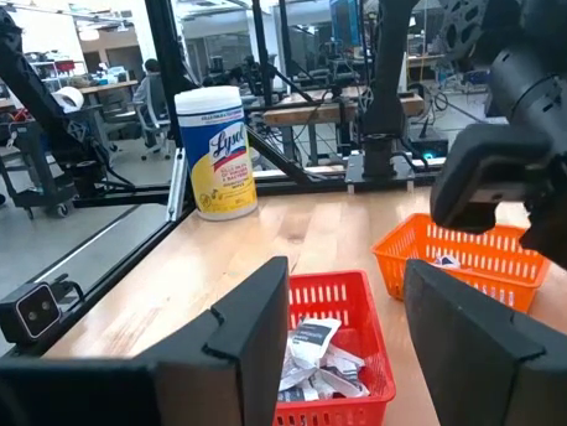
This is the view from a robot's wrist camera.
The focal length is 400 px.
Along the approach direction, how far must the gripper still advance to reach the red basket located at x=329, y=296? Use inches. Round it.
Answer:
Around 9 inches to go.
